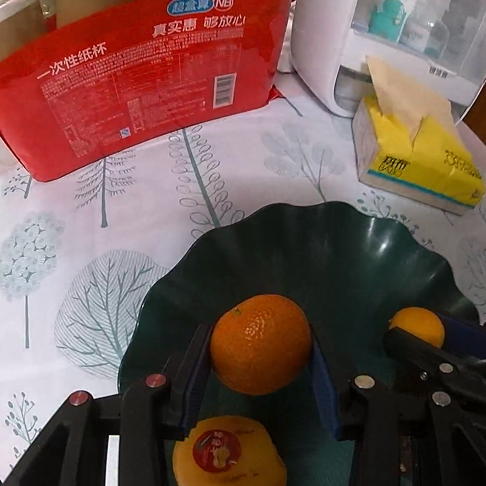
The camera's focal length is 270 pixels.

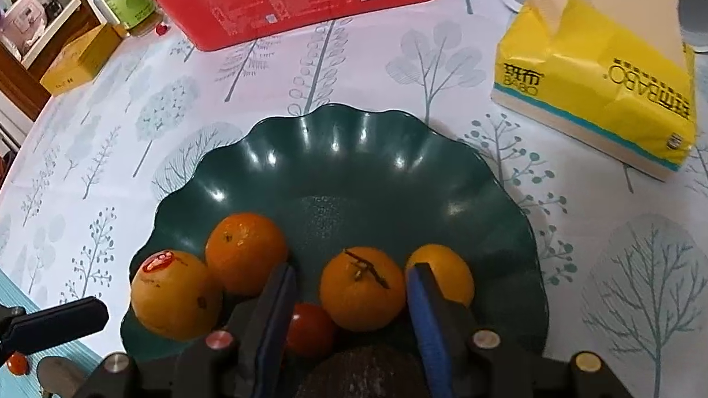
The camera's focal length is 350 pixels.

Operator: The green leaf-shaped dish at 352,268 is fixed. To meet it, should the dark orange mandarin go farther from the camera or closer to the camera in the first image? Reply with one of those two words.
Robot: Farther
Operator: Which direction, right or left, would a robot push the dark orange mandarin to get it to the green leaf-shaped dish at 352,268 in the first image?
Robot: Right
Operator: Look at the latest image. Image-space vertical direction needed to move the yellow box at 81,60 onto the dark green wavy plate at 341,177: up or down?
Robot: Down
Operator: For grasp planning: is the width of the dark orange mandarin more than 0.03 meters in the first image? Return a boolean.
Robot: True
